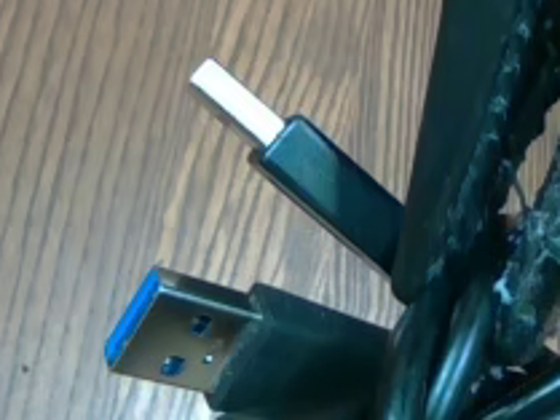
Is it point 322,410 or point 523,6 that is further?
point 322,410

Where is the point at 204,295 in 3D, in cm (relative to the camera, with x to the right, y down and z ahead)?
(-0.7, 0.9, 9.2)

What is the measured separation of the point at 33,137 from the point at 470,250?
1.138 feet

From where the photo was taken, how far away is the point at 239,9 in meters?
0.43

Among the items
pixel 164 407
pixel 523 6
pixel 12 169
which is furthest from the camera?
pixel 12 169

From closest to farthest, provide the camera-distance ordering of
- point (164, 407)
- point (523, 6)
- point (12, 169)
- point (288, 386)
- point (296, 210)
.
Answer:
1. point (523, 6)
2. point (288, 386)
3. point (164, 407)
4. point (296, 210)
5. point (12, 169)

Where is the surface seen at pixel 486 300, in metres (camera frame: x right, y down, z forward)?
(0.022, 0.010, 0.091)

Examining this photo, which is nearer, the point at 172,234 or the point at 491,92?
the point at 491,92

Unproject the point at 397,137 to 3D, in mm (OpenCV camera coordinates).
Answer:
(53, -32, 386)

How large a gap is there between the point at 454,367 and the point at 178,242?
29.5 centimetres

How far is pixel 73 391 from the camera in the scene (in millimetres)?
357

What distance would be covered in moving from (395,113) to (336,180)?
0.954ft

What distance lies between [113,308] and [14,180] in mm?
79

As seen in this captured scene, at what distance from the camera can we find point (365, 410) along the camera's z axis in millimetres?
102

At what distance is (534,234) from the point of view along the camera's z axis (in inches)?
3.33

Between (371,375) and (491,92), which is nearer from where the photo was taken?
(491,92)

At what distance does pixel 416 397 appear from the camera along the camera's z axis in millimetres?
89

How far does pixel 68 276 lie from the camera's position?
14.92 inches

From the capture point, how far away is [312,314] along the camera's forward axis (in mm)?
99

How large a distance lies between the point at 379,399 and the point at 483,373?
0.01 meters

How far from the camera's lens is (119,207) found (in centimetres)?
39.0

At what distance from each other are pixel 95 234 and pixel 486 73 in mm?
318

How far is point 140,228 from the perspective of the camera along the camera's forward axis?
0.38 meters
